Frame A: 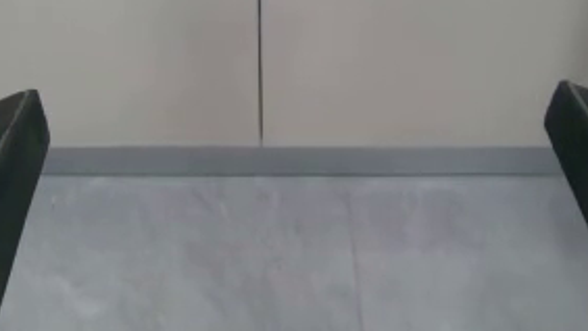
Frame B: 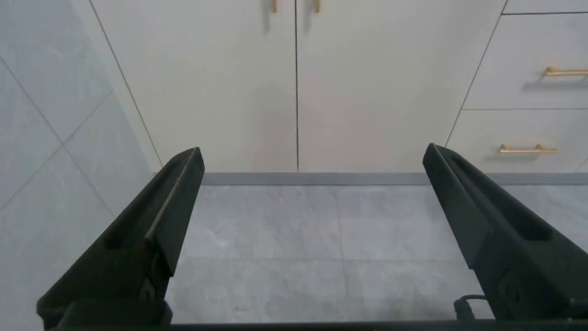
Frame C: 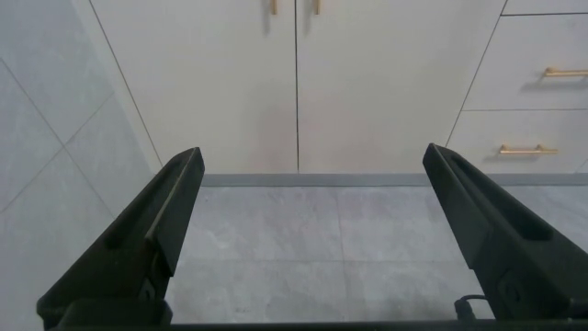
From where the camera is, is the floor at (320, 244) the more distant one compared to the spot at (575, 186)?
no

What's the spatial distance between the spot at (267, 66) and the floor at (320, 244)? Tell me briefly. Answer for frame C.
They're about 50.0 cm apart.

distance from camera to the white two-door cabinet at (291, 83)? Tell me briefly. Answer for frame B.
Roughly 69.2 cm.

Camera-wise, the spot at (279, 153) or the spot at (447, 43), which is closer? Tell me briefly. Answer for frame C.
Looks like the spot at (447, 43).

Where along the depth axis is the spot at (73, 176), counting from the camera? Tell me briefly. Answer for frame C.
Approximately 57.8 cm.

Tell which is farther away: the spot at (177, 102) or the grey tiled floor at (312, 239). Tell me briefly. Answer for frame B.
That's the grey tiled floor at (312, 239).

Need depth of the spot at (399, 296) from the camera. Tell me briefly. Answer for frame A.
Roughly 87.9 cm from the viewpoint.

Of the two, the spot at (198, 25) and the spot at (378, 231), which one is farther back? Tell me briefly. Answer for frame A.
It would be the spot at (378, 231).

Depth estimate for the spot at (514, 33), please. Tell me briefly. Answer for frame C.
Somewhere near 60.6 cm.

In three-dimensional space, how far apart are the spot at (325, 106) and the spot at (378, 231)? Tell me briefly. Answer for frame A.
Close to 20.9 cm.

